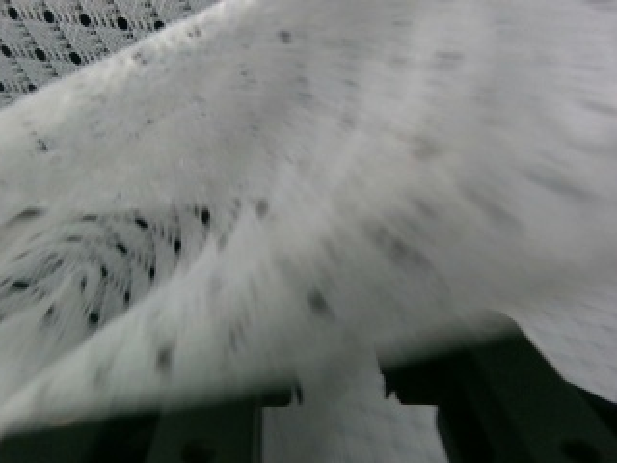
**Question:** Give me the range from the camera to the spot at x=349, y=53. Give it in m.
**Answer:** The spot at x=349, y=53 sits about 0.170 m away.

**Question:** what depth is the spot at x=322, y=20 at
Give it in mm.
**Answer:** I'd estimate 169 mm.

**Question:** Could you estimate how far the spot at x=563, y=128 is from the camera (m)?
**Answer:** Maybe 0.174 m.

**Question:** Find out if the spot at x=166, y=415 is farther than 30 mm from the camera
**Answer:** Yep.

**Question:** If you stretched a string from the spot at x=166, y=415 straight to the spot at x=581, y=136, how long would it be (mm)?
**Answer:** approx 185 mm

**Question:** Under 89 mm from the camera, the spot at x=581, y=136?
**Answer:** Nope.

